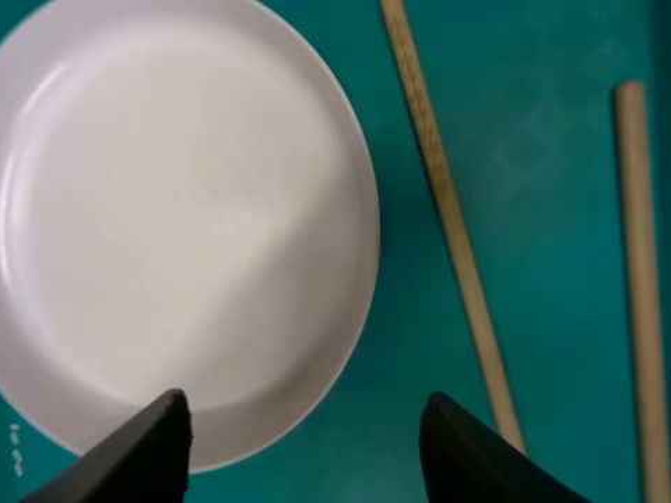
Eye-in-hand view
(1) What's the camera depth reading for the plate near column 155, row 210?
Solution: Its depth is about 185 mm.
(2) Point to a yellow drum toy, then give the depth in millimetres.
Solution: I can't answer that: there isn't a yellow drum toy in the photo.
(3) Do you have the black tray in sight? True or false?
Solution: False.
